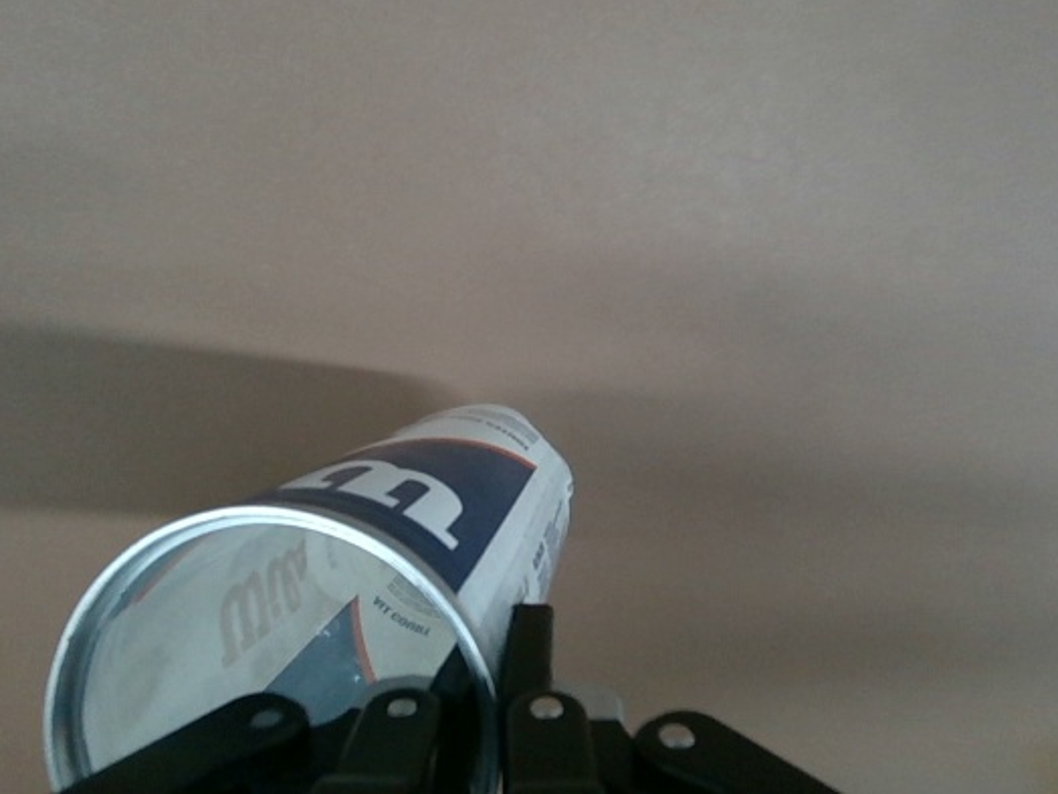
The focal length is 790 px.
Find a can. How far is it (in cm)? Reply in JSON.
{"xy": [322, 592], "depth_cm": 19.6}
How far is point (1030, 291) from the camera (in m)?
0.447
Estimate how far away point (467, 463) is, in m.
0.186
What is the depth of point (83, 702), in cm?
14.3
